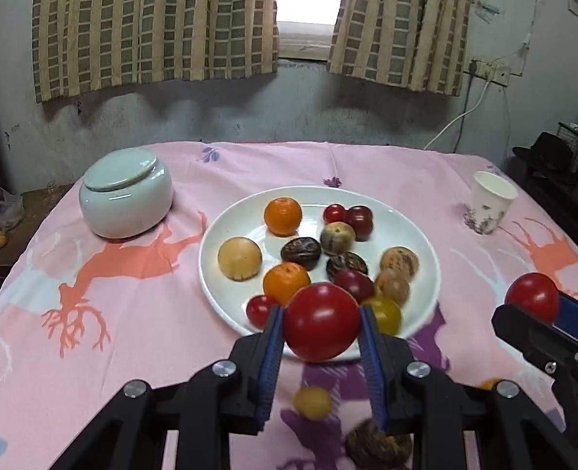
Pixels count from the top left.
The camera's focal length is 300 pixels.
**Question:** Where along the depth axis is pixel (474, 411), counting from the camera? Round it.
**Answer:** Somewhere near 6 centimeters.

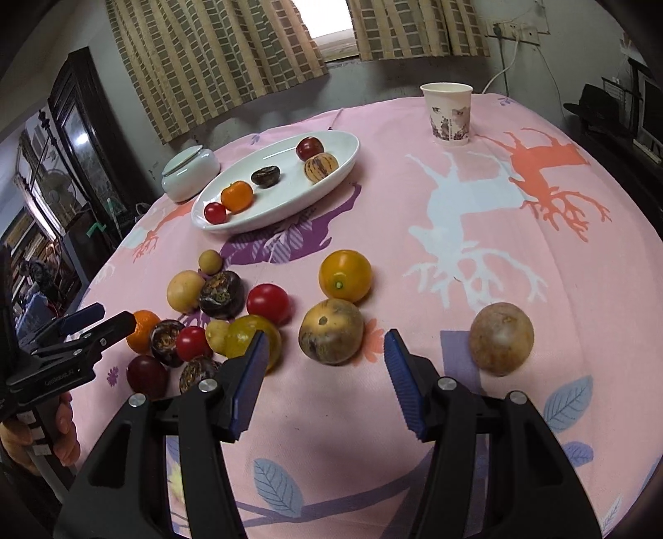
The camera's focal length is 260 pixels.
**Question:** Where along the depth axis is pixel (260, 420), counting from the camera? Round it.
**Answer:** Somewhere near 14 centimeters.

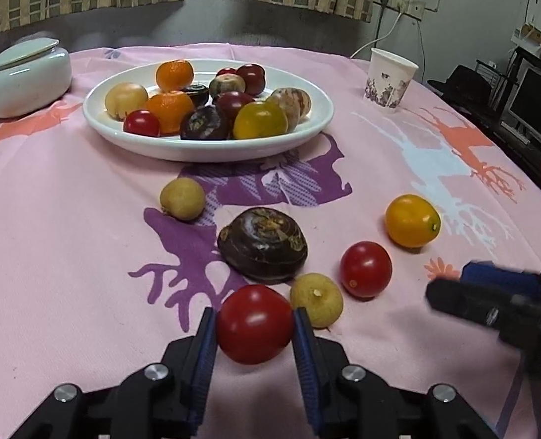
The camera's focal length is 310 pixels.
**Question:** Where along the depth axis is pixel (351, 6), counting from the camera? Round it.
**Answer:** Somewhere near 80 centimeters.

